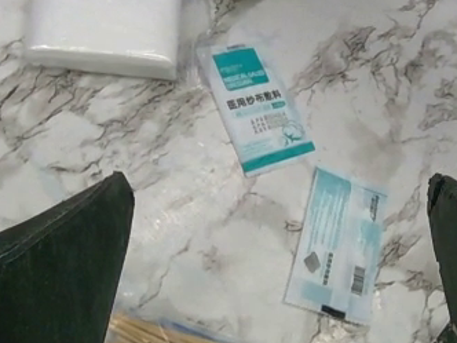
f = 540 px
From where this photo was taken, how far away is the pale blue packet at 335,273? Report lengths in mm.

362 millimeters.

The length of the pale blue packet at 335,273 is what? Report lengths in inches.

3.8 inches.

